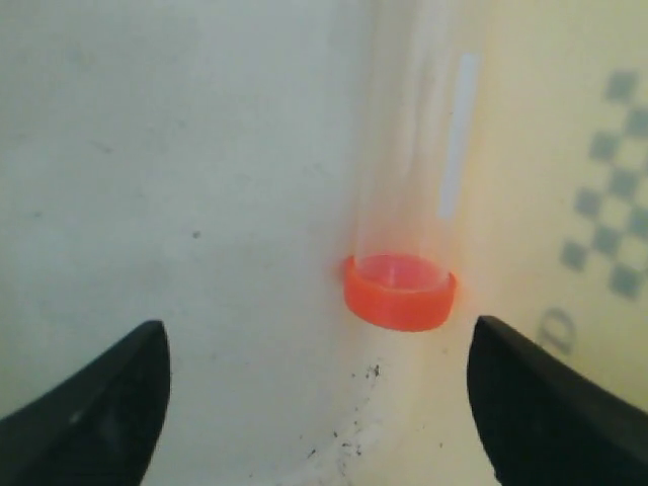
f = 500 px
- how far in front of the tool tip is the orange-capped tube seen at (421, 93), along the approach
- I'd say 5.5 cm.
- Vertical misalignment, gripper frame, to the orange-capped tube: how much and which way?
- That's 5.5 cm up, gripper frame.
